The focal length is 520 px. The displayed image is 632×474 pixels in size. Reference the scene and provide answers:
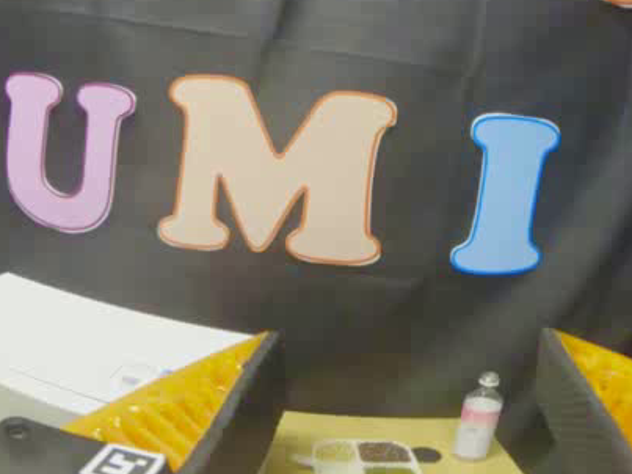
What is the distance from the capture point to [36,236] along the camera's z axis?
2.762ft

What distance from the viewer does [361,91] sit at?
30.94 inches

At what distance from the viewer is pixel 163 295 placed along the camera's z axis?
0.86 meters

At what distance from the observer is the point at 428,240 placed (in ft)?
2.72

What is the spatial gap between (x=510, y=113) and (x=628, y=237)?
346 mm

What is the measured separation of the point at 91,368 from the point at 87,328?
0.364 feet

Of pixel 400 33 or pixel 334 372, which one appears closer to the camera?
pixel 400 33

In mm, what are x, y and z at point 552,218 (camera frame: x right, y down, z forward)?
(406, -23, 811)

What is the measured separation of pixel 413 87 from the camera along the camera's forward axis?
780mm

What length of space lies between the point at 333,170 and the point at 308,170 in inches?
1.60

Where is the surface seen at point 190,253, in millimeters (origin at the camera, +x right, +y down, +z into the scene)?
(-213, 39, 847)

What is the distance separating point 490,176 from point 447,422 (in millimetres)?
539

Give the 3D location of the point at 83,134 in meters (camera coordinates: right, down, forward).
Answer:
(-0.412, -0.175, 0.804)

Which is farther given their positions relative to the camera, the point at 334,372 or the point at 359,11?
the point at 334,372

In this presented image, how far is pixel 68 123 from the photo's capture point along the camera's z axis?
0.80m

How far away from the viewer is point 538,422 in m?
0.91

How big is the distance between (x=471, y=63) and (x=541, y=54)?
132mm

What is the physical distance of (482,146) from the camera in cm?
79.0

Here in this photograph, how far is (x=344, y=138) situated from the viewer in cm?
80.1

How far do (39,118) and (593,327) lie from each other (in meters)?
1.11
